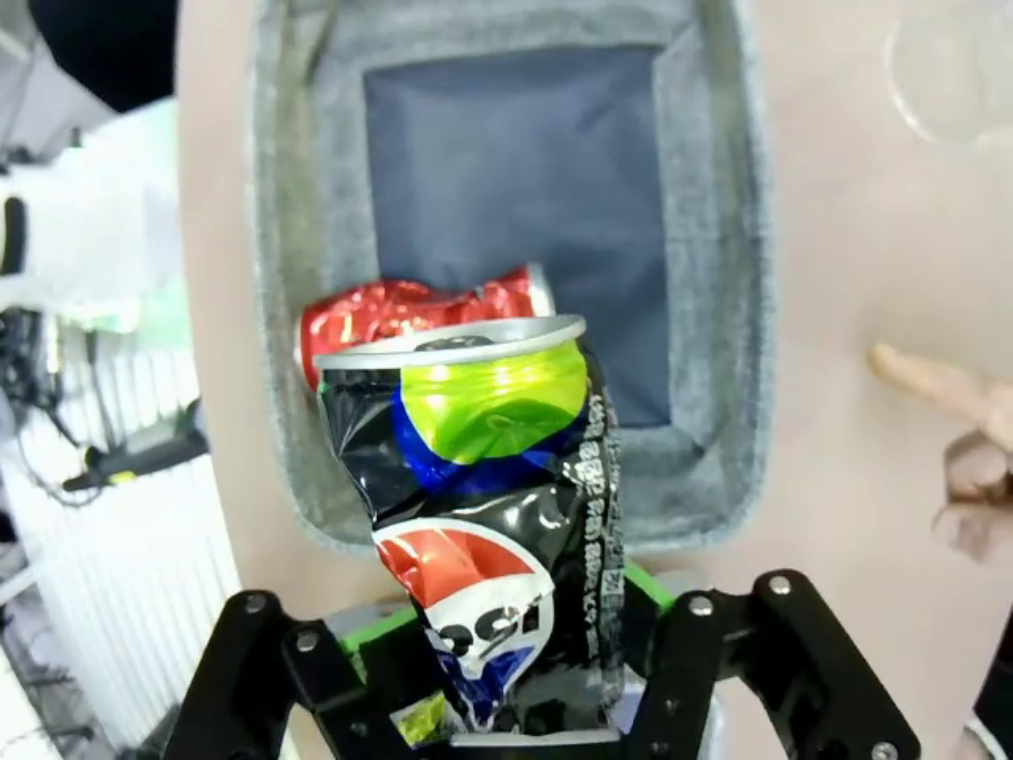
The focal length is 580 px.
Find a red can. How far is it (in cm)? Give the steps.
Position in the image: (377, 309)
Edge pixels: (294, 352), (541, 272)
Size in pixels = sqrt((541 - 294)^2 + (352 - 272)^2) = 260 px
Physical size ≈ 12.6 cm
Depth = focal length * physical size / size in pixels = 580 * 12.6 / 260 = 28.1 cm
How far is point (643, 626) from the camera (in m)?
0.108
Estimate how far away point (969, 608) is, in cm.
31.4
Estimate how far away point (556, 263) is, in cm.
30.0
